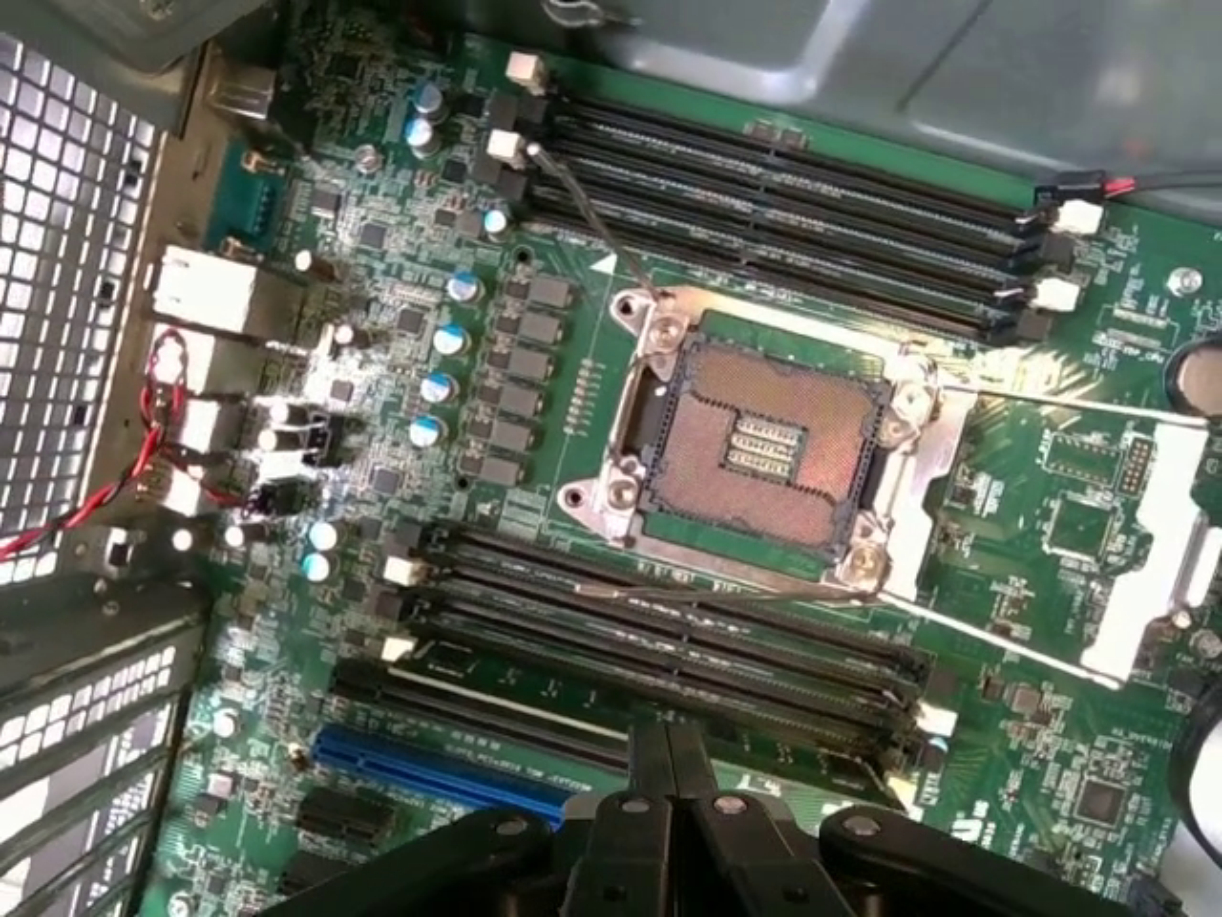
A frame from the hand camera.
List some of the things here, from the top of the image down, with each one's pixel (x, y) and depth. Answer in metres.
red and black wire: [1117, 186], 0.192 m
red and black wire: [161, 404], 0.202 m
green computer motherboard: [1035, 511], 0.210 m

